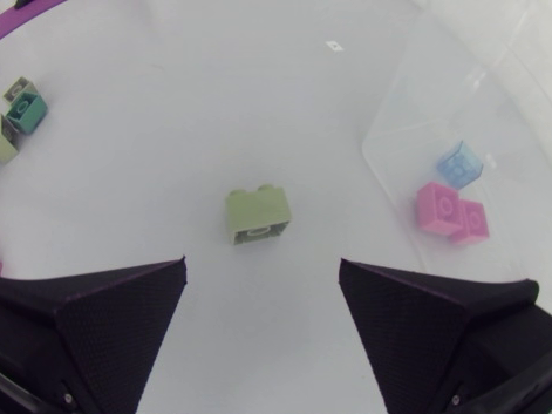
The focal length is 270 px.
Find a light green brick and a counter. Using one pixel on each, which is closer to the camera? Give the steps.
Light green brick: pixel (258, 219), depth ≈ 13.2 cm
Counter: pixel (195, 106), depth ≈ 19.5 cm
Compare the depths: 13.2 < 19.5
Answer: light green brick
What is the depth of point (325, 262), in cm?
16.0
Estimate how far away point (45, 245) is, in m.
0.134
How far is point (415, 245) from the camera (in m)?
0.172
